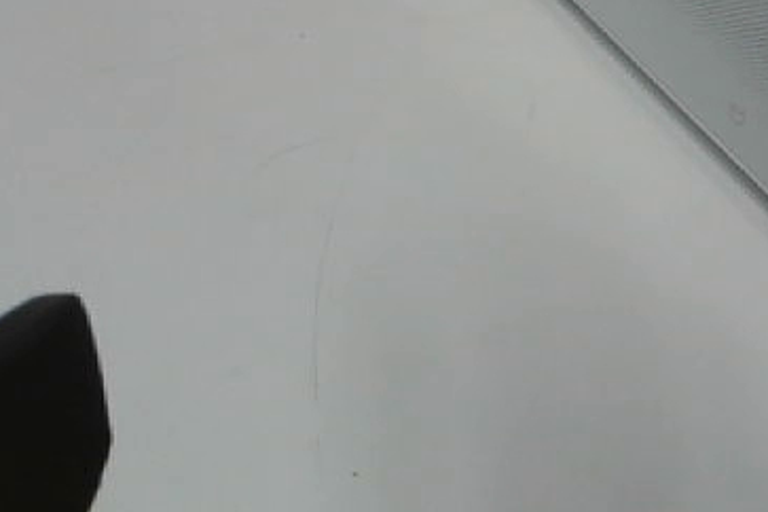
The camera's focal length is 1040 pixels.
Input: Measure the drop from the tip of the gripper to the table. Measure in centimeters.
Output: 25.5
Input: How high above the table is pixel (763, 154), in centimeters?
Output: 2.4
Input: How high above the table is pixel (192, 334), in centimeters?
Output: 0.0
